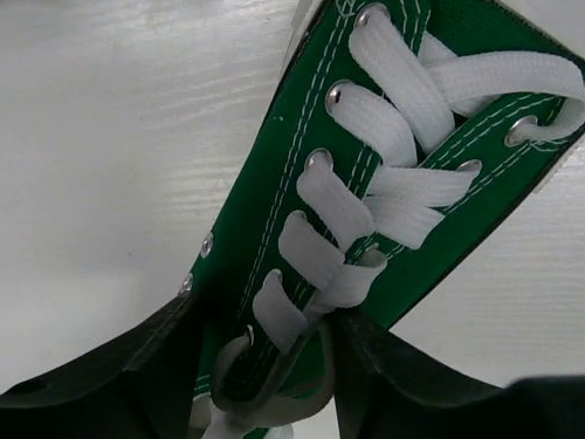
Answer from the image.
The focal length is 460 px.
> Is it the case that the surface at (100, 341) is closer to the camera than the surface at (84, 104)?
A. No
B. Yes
A. No
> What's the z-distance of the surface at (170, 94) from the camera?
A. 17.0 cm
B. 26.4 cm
A. 17.0 cm
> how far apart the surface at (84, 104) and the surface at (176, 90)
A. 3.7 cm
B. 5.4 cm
A. 3.7 cm
